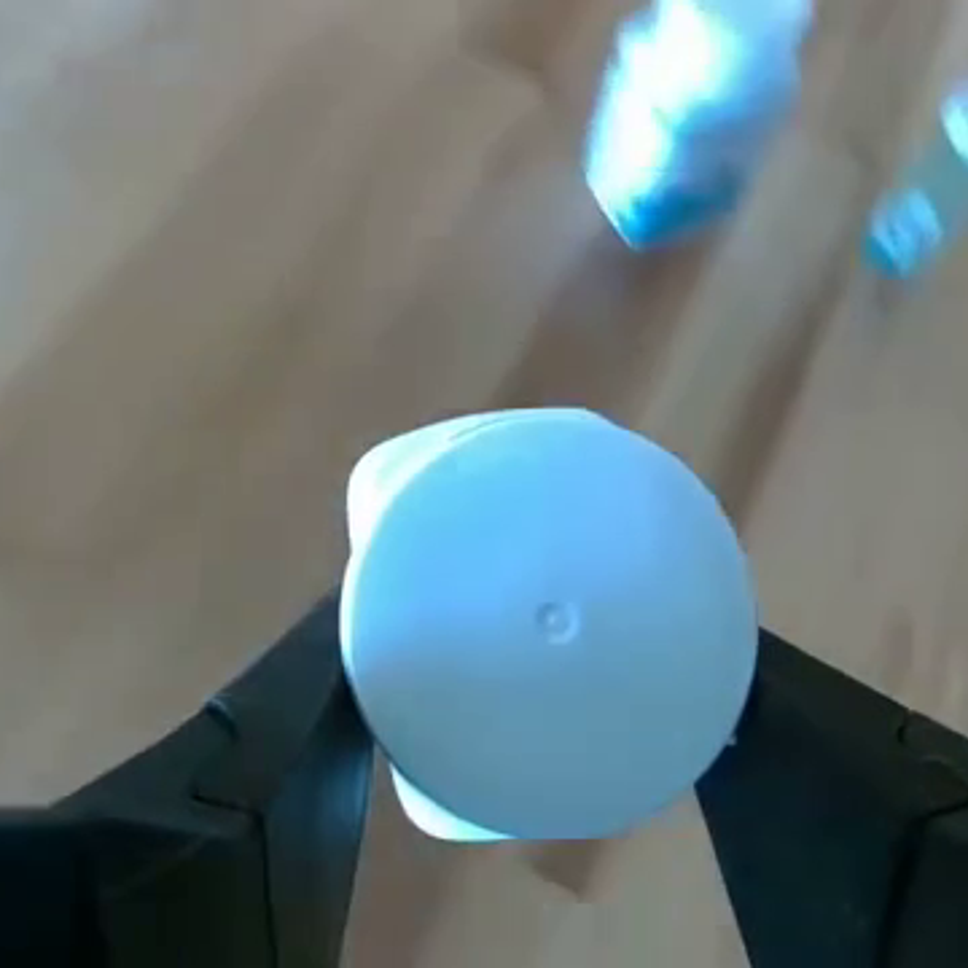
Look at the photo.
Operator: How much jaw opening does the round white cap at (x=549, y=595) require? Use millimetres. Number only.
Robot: 38
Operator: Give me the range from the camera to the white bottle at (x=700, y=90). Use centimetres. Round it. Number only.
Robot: 24
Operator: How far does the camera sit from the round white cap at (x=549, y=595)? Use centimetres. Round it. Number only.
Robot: 8
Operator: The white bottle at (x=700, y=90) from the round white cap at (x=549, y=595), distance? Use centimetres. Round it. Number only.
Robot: 21
